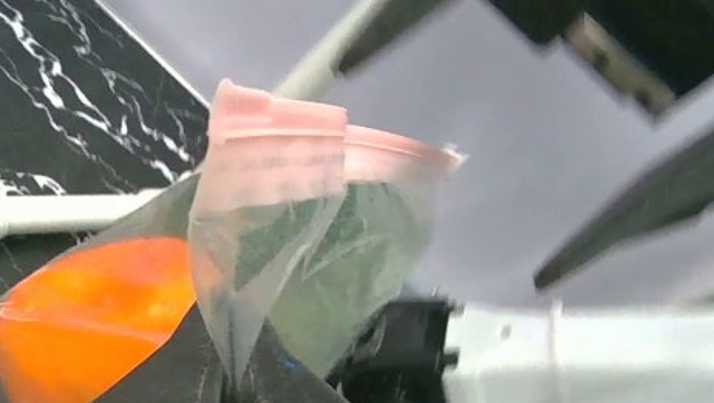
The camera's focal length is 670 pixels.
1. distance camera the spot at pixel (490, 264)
The range from the camera to the spot at pixel (490, 264) is 76.3 cm.
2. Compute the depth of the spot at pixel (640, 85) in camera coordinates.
The spot at pixel (640, 85) is at a depth of 24.9 cm.
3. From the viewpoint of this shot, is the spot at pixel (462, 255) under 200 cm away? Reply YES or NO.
YES
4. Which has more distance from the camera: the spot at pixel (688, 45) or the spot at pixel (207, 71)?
Between the spot at pixel (207, 71) and the spot at pixel (688, 45), the more distant from the lens is the spot at pixel (207, 71).
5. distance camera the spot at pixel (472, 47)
The spot at pixel (472, 47) is at a depth of 63.0 cm.
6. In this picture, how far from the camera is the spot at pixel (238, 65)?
From the viewpoint of this photo, the spot at pixel (238, 65) is 68.6 cm away.
